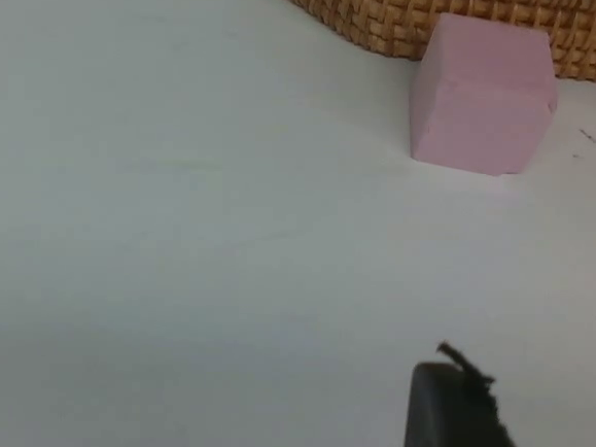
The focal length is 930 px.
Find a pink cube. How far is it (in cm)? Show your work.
Position in the image: (484, 86)
Endpoints: (470, 170), (499, 23)
Size in pixels = sqrt((499 - 470)^2 + (170 - 23)^2) = 150 px
Physical size ≈ 4.8 cm
Depth = focal length * physical size / size in pixels = 930 * 4.8 / 150 = 29.8 cm
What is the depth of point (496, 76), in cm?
28.1
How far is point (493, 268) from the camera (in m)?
0.284
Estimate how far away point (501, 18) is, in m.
0.320
